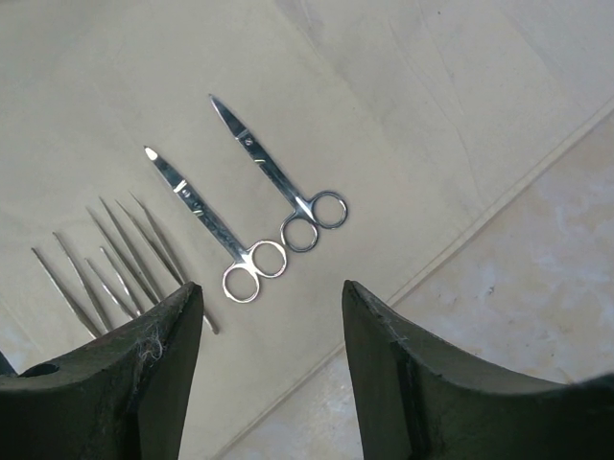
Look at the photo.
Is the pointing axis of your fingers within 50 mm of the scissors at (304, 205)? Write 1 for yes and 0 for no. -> 0
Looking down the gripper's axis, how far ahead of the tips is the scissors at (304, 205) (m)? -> ~0.127 m
